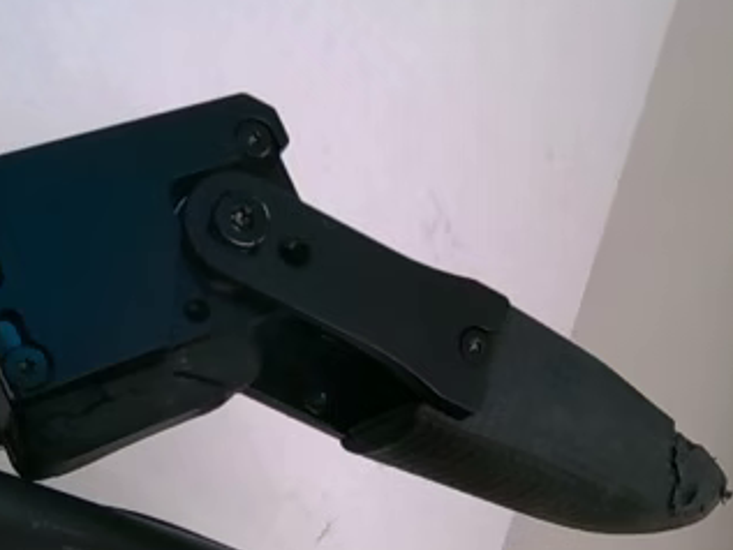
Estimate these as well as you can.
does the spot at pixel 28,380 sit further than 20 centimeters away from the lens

No.

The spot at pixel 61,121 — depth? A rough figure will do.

22 centimeters.

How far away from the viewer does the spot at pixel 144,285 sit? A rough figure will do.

8 centimeters.

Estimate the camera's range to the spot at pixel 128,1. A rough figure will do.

24 centimeters.

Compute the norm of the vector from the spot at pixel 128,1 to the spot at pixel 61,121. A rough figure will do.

4 centimeters.

